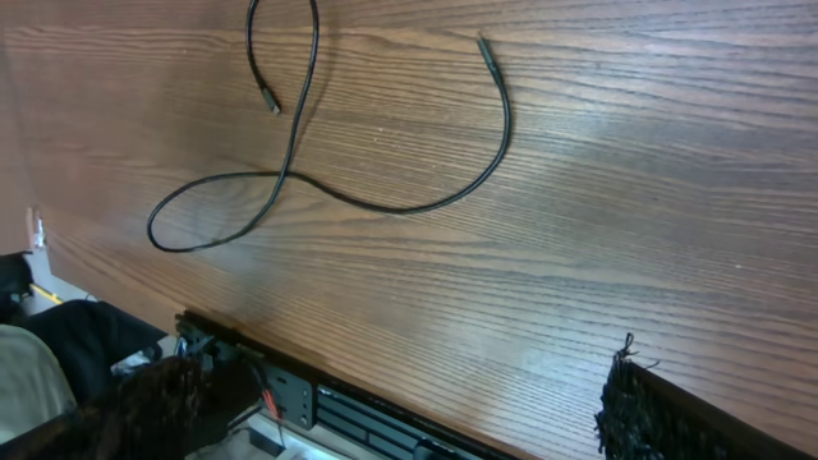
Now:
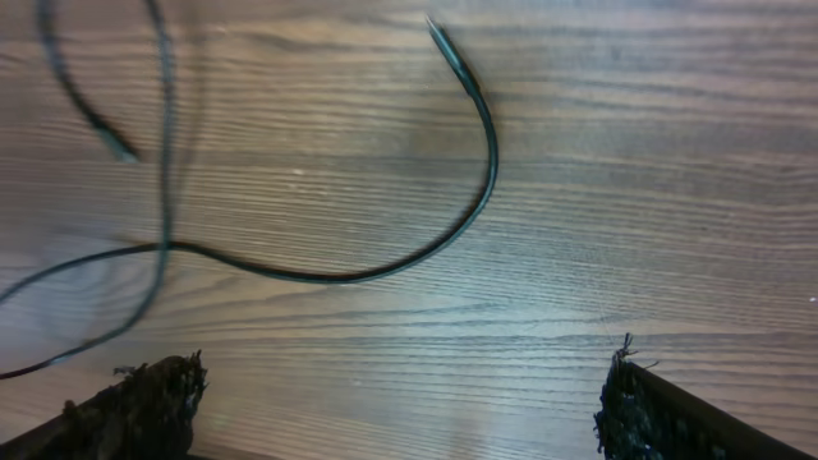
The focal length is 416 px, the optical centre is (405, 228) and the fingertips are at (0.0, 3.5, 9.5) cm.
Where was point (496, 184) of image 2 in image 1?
[508, 150]
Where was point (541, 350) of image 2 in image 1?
[529, 286]
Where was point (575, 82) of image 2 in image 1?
[569, 82]
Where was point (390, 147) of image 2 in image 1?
[442, 117]
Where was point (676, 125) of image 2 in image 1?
[637, 118]
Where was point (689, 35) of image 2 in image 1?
[648, 57]
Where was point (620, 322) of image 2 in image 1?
[590, 269]
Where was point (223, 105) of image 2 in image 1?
[341, 79]
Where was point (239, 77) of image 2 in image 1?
[355, 62]
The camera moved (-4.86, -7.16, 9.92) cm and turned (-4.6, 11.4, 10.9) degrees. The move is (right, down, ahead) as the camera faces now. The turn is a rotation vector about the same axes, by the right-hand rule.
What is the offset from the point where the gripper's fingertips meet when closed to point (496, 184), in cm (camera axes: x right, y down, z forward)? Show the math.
Match in image 1: (508, 150)
Lens distortion: small
With the camera's turn undone = (508, 150) rotated by (4.6, -11.4, -10.9) degrees = (405, 107)
Disparity in x = 405 - 496 = -91 px
Pixels from centre = 405 - 405 = 0 px
Depth = (focal length * move right - pixels from centre * move ahead) / disparity = (416 * (-4.86) - 0 * 9.92) / (-91) = (-2021.76 - 0) / (-91) = -2021.76 / (-91) = 22.2 cm
Right of the camera = (x - centre x) * depth / focal length = (496 - 405) * 22.2 / 416 = 4.9 cm
Down from the camera = (y - centre y) * depth / focal length = (184 - 228) * 22.2 / 416 = -2.3 cm
From the fingertips = (right, down, depth) - fingertips = (4.9, -2.3, 22.2) - (0.0, 3.5, 9.5) = (4.9, -5.8, 12.7) cm
If I closed now, would that point be between the fingertips? no
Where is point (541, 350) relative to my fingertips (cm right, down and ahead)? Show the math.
Match in image 1: (529, 286)
Lens distortion: small
With the camera's turn undone = (529, 286) rotated by (4.6, -11.4, -10.9) degrees = (448, 235)
Disparity in y = 235 - 350 = -115 px
Pixels from centre = 235 - 228 = 7 px
Depth = (focal length * move down - pixels from centre * move ahead) / disparity = (416 * (-7.16) - 7 * 9.92) / (-115) = (-2978.56 - 69.44) / (-115) = -3048 / (-115) = 26.5 cm
Right of the camera = (x - centre x) * depth / focal length = (541 - 405) * 26.5 / 416 = 8.7 cm
Down from the camera = (y - centre y) * depth / focal length = (350 - 228) * 26.5 / 416 = 7.8 cm
From the fingertips = (right, down, depth) - fingertips = (8.7, 7.8, 26.5) - (0.0, 3.5, 9.5) = (8.7, 4.3, 17.0) cm
If I closed now, would that point be between the fingertips? no
